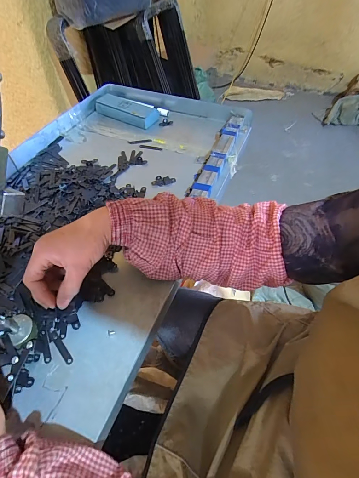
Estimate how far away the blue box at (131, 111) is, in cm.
67.1
